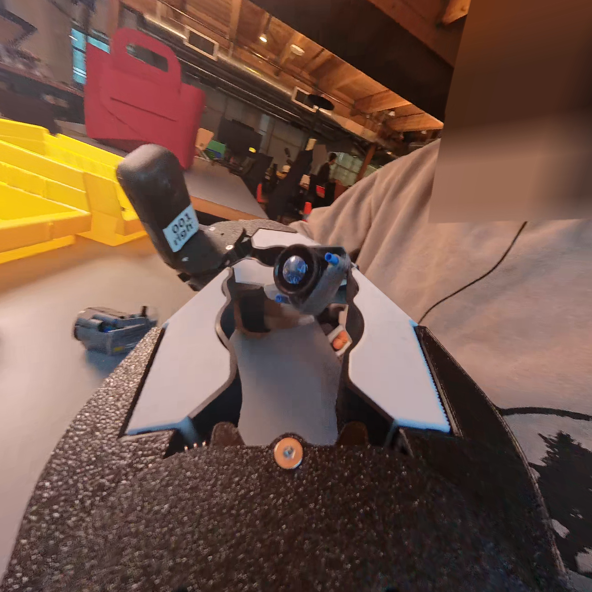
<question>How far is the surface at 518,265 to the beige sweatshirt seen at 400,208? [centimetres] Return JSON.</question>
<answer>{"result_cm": 15.8}</answer>
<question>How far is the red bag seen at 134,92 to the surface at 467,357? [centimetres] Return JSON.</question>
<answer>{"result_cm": 110.1}</answer>
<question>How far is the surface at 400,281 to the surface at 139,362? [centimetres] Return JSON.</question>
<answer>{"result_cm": 25.0}</answer>
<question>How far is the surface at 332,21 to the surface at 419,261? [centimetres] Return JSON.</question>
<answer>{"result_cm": 449.3}</answer>
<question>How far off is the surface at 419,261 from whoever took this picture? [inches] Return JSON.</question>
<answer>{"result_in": 10.1}</answer>
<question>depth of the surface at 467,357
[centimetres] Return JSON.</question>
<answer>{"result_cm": 18.8}</answer>
